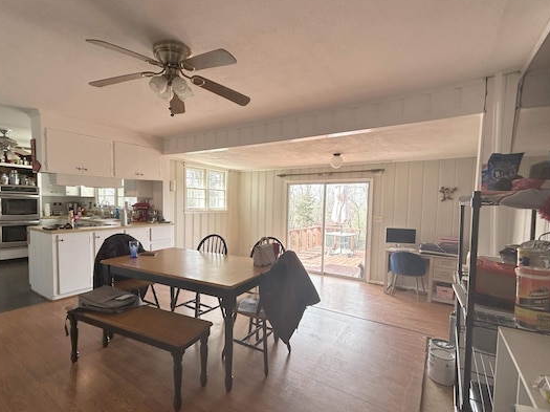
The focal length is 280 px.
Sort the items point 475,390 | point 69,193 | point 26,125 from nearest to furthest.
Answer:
point 475,390, point 26,125, point 69,193

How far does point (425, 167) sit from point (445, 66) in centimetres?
284

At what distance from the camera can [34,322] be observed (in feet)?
8.95

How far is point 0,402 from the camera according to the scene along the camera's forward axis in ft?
5.31

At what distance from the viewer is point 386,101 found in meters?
2.81

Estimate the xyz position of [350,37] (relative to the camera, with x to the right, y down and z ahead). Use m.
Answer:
(0.46, -1.04, 1.83)

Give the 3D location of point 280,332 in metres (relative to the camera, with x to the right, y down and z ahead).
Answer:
(0.03, 0.97, 2.09)

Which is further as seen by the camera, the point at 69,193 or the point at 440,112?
the point at 69,193

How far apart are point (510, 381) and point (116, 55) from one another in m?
2.71

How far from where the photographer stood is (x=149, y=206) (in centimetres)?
480

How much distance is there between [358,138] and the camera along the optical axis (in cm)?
343

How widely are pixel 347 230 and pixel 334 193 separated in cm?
75

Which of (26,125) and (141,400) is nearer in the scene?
(141,400)

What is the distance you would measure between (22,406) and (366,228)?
4966 millimetres

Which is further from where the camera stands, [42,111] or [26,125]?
[26,125]

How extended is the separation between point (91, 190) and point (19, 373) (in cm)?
506

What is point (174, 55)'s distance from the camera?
1.86m

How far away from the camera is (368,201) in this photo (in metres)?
5.21

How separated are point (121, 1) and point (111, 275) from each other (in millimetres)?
2344

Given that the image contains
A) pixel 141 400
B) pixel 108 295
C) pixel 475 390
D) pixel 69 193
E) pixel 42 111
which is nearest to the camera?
pixel 475 390

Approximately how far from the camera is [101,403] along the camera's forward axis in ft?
5.50

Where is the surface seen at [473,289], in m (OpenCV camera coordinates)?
(0.72, 0.31, 1.07)

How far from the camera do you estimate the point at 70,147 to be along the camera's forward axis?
3.48 meters
